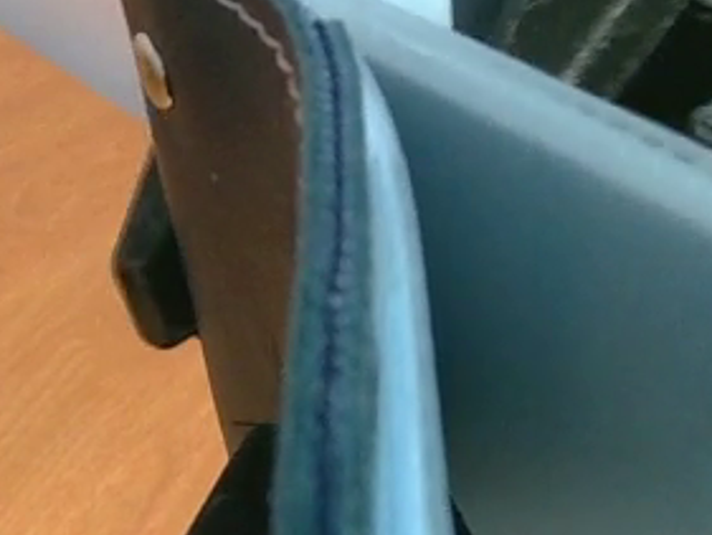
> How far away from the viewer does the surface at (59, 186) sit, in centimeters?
roughly 72 cm
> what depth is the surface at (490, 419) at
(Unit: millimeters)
roughly 88 mm
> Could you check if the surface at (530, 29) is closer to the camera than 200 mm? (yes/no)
yes
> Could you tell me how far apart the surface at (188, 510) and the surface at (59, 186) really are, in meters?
roughly 0.28 m
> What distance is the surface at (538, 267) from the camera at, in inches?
roughly 3 in
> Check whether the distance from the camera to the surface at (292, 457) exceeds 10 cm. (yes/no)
no
